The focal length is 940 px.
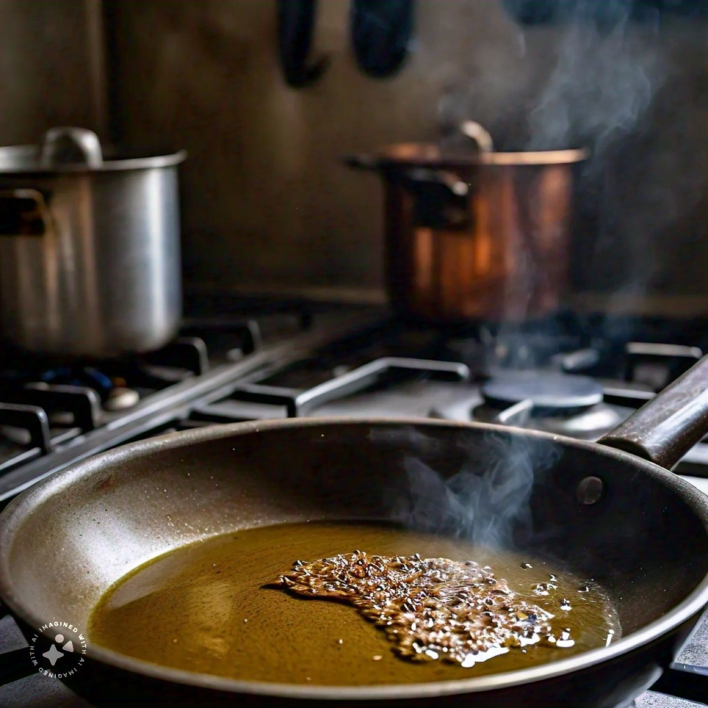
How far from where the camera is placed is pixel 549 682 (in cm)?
38

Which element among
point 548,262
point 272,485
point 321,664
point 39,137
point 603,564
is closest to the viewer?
point 321,664

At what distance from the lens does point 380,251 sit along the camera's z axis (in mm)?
1512

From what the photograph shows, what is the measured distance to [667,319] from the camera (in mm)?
1348

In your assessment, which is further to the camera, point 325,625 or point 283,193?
point 283,193

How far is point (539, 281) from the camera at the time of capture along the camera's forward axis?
1.19 metres

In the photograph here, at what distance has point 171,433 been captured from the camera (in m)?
0.72

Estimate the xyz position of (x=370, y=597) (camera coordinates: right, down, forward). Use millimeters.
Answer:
(10, 152, 587)

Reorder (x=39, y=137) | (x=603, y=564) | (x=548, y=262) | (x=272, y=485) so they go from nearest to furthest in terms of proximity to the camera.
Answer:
(x=603, y=564), (x=272, y=485), (x=548, y=262), (x=39, y=137)

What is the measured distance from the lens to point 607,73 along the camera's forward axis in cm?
131

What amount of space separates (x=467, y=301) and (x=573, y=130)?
1.20 ft

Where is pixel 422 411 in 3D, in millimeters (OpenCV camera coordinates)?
(71, 59, 983)

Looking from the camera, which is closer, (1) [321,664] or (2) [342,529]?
(1) [321,664]

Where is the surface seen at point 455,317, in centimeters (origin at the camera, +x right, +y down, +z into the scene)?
(13, -5, 119)

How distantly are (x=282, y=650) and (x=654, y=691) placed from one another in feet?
0.67

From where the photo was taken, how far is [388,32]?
1421 millimetres

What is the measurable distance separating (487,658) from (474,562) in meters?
0.14

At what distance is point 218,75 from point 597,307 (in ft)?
2.31

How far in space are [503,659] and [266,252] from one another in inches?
44.7

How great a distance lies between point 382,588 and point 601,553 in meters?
0.16

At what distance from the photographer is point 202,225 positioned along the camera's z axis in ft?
5.25

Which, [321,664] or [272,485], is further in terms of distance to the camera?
[272,485]

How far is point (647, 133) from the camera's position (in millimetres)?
1333
